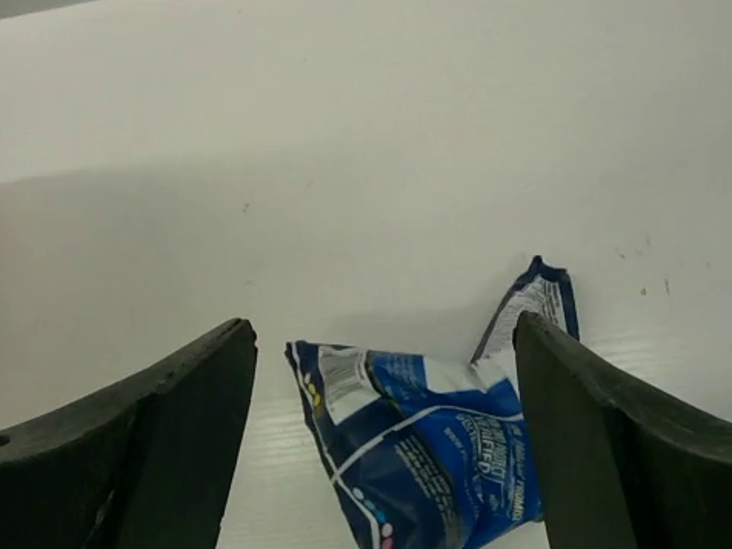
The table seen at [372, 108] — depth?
40.9 centimeters

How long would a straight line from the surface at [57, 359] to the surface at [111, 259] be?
7.0 centimeters

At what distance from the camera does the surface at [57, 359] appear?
39.5 centimeters

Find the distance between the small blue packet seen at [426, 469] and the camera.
27.1 centimeters

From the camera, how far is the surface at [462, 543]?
27.2 centimeters

